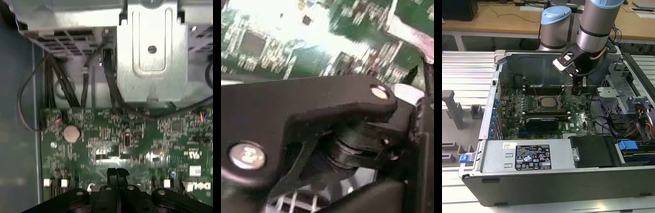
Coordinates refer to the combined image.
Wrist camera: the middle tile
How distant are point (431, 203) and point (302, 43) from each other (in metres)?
0.143

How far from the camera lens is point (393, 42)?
0.198 metres

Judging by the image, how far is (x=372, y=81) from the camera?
0.380 feet

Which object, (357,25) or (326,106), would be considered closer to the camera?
(326,106)

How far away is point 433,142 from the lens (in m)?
0.095

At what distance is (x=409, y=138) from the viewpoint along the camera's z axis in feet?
0.345

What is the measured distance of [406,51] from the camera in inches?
7.88

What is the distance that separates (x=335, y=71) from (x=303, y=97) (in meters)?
0.115

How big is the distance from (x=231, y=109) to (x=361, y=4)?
12.4 centimetres

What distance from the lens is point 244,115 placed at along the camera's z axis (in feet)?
0.269

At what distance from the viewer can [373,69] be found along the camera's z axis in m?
0.207

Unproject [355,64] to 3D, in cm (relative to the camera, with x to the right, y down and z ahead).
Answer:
(1.5, -2.2, 20.6)

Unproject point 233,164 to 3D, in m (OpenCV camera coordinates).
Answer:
(-0.015, 0.010, 0.070)

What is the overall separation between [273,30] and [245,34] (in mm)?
14

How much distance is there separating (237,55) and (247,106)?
13.2cm

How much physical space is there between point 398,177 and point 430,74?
0.060 meters

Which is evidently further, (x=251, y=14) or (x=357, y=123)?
(x=251, y=14)

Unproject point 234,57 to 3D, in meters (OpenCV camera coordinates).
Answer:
(-0.046, -0.025, 0.211)

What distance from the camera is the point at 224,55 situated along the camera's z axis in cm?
21.1

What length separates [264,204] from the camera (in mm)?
75

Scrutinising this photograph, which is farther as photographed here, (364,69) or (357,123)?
(364,69)
